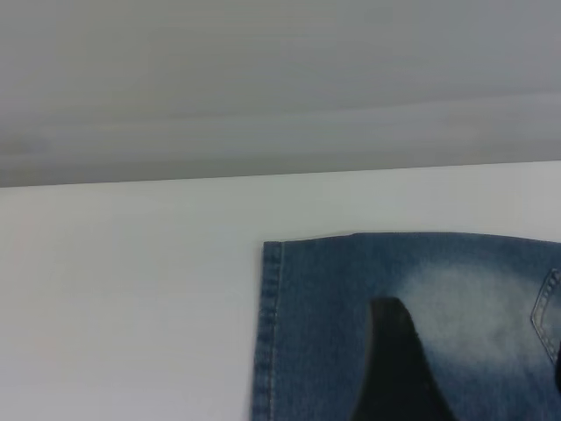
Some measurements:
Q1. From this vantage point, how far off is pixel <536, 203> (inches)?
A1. approx. 22in

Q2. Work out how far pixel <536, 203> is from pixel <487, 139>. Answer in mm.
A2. approx. 104mm

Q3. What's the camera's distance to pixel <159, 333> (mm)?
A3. approx. 449mm

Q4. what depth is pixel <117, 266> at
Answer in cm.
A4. approx. 48cm

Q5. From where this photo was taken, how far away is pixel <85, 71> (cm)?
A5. approx. 47cm

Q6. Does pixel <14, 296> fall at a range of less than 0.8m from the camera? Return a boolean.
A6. true

